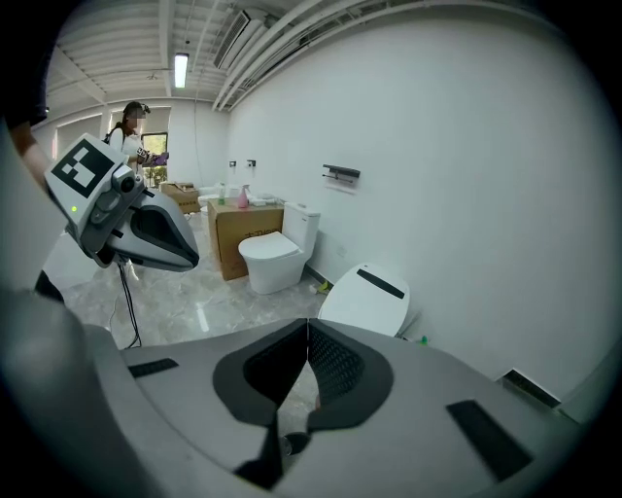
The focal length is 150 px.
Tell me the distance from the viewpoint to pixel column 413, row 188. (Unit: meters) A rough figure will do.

around 0.76 m

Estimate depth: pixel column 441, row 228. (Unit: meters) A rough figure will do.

around 0.68 m

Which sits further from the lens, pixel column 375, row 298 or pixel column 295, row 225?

pixel column 295, row 225

